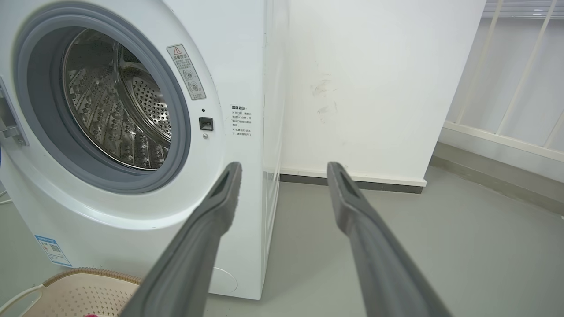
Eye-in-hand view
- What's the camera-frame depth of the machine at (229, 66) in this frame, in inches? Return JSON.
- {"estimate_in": 12.0}
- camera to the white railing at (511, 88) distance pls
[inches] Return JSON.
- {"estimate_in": 44.9}
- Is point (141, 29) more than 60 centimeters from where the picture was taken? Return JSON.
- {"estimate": false}
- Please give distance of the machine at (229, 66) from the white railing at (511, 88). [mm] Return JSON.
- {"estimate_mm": 1588}
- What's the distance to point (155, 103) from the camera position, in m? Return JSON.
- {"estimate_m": 0.783}
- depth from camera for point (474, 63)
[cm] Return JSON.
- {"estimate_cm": 123.2}
